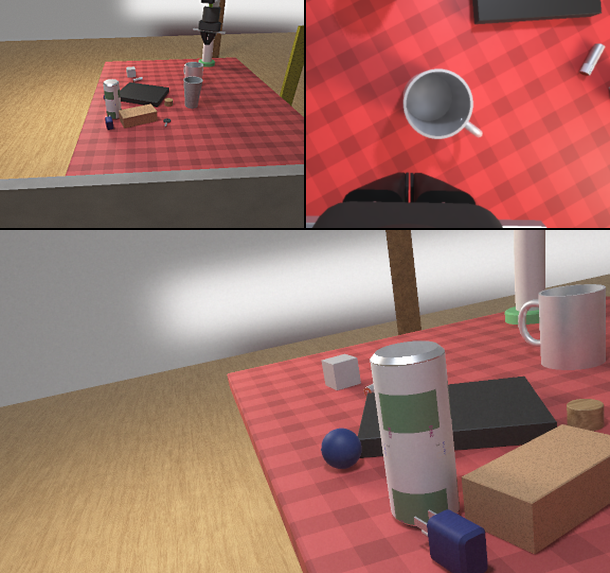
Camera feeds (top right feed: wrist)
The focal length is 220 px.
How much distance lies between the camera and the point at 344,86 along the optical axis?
306mm

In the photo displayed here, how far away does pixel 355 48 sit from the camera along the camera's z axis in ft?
0.988

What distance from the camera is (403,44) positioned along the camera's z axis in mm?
319

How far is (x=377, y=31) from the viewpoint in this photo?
1.003 ft

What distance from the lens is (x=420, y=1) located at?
31.5 cm

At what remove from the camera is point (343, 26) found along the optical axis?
291mm

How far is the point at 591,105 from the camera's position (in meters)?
0.410

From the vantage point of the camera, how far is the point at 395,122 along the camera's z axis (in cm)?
33.4

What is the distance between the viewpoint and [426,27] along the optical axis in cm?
32.4
